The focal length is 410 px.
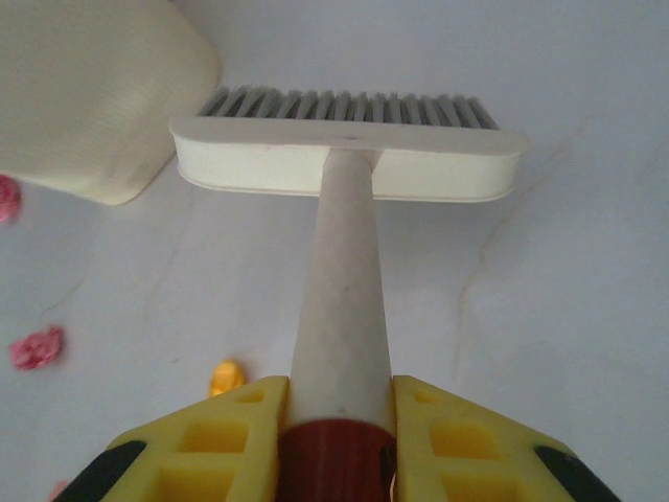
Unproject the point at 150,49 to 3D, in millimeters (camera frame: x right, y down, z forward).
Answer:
(-146, -161, 325)

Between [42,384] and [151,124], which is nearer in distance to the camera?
[151,124]

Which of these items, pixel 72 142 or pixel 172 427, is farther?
pixel 72 142

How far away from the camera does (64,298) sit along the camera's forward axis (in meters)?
0.42

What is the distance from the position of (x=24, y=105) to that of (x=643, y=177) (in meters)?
0.40

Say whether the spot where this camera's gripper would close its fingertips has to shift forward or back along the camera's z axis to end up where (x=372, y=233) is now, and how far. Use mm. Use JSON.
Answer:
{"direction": "forward", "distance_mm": 30}

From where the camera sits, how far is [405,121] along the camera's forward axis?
19.3 cm

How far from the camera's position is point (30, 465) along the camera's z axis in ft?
1.25

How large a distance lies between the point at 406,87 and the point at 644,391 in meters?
0.24

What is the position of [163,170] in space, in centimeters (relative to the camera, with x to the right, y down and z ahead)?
(-16.7, -7.9, 40.5)

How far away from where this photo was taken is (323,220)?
0.13 m

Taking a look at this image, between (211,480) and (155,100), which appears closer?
(211,480)

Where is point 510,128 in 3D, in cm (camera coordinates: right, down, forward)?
(11.8, -8.1, 27.0)

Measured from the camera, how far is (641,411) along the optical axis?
206 millimetres

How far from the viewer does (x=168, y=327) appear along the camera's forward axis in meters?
0.35

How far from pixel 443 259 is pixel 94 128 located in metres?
0.29

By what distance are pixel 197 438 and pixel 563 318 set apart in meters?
0.22

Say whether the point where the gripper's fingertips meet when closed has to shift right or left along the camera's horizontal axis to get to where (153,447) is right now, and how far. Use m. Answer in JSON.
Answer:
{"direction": "left", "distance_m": 0.030}

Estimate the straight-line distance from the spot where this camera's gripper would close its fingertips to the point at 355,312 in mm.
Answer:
20

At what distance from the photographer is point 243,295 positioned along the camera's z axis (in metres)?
0.33

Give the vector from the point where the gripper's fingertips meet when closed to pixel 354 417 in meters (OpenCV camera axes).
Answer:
(0.003, -0.003, -0.020)

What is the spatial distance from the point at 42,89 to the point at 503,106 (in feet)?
1.05

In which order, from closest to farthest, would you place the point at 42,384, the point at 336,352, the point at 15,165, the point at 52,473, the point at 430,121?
the point at 336,352 < the point at 430,121 < the point at 15,165 < the point at 52,473 < the point at 42,384

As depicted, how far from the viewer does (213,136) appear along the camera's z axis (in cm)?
16.6

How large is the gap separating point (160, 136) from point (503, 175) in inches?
12.56

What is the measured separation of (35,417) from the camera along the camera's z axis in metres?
0.40

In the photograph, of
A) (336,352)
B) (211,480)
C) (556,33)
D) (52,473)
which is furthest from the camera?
(52,473)
